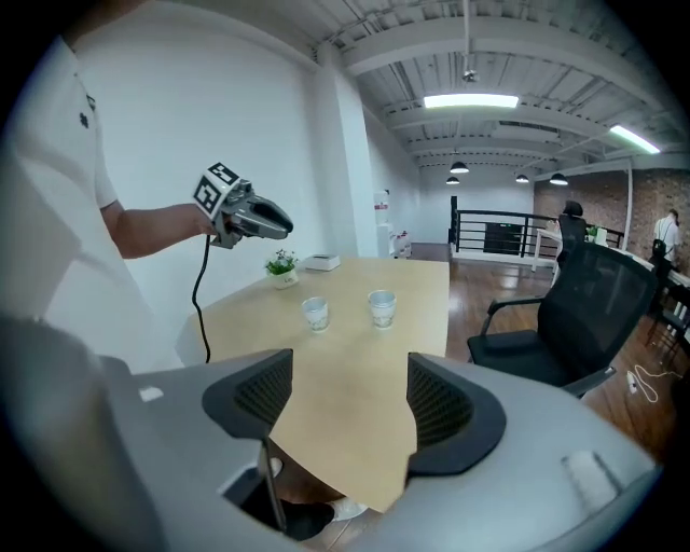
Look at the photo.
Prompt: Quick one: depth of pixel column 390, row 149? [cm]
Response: I'd estimate 285.3 cm.

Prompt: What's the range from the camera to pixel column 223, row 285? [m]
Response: It's roughly 0.755 m from the lens.

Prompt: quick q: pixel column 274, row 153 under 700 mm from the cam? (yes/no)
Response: no

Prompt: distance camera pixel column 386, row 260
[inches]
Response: About 39.4 in.

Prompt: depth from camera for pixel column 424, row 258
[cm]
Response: 329.9 cm or so.

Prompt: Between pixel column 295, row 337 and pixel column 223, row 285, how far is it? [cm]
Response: My estimate is 61.2 cm.

